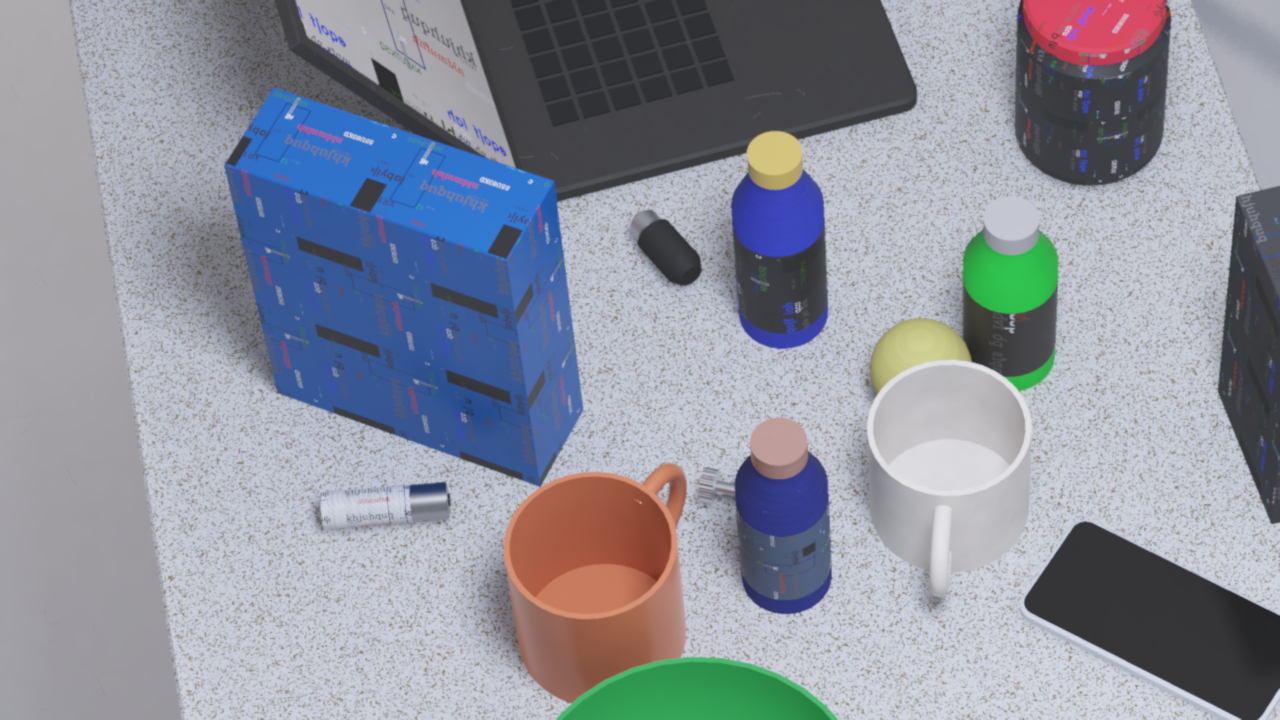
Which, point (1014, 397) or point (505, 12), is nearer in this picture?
point (1014, 397)

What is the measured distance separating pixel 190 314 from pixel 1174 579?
0.586m

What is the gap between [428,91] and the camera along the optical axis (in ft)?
7.709

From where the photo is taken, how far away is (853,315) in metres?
2.350

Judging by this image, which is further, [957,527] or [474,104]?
[474,104]

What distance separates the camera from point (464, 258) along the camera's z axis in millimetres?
2137

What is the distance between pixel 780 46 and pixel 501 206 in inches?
14.26

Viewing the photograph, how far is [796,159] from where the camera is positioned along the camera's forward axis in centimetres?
222.9

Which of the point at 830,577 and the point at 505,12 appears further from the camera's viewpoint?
the point at 505,12

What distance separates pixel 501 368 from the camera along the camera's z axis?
2210 millimetres

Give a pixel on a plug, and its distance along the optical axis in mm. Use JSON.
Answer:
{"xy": [666, 248], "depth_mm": 2357}

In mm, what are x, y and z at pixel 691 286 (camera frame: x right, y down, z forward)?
(30, -42, 2368)

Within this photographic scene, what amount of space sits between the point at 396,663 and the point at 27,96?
4.079 feet

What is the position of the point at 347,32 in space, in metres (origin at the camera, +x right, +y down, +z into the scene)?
(-0.163, -0.182, 2.296)

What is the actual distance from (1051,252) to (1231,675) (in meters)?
0.250

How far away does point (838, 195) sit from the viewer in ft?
7.872

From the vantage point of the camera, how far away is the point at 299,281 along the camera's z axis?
2.231 meters

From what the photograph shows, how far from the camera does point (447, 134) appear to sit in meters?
2.339
